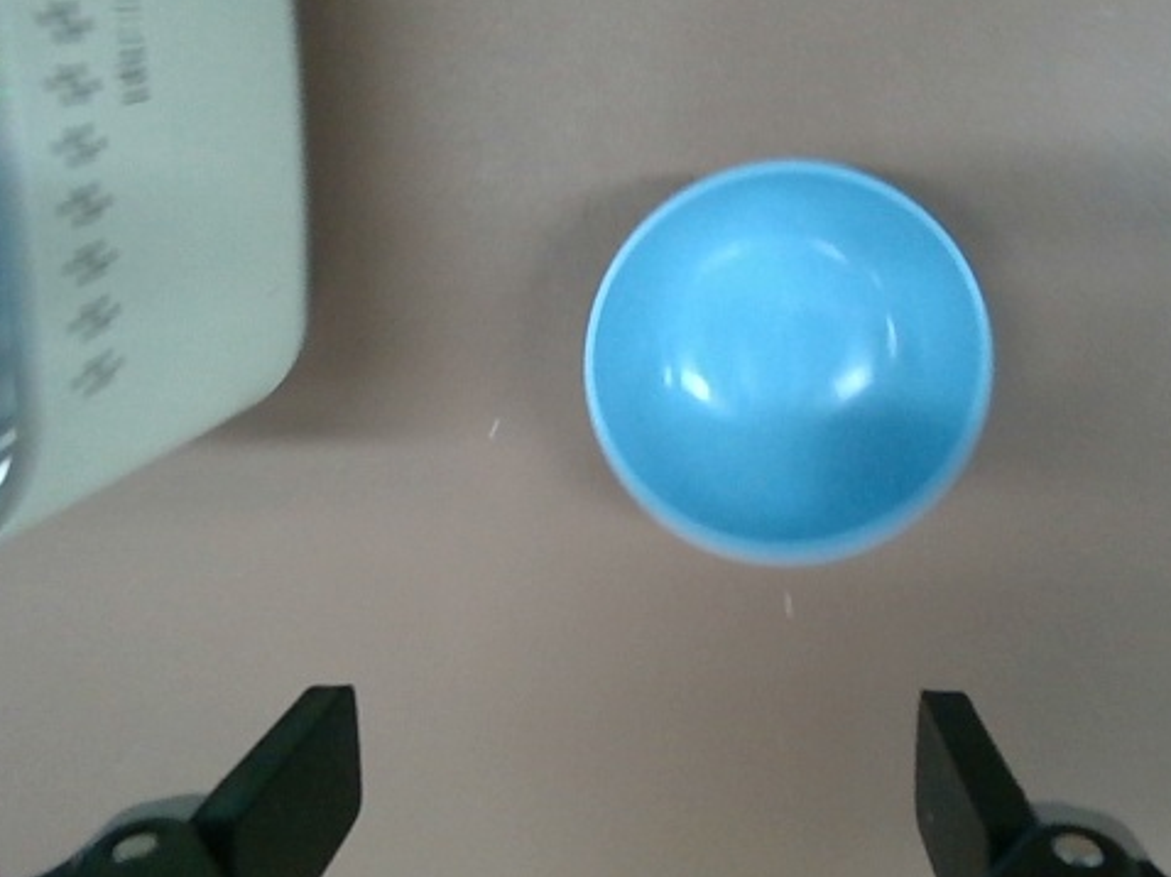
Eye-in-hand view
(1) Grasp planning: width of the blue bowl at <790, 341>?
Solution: 5.4 in.
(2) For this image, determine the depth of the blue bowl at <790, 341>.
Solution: 13.8 in.
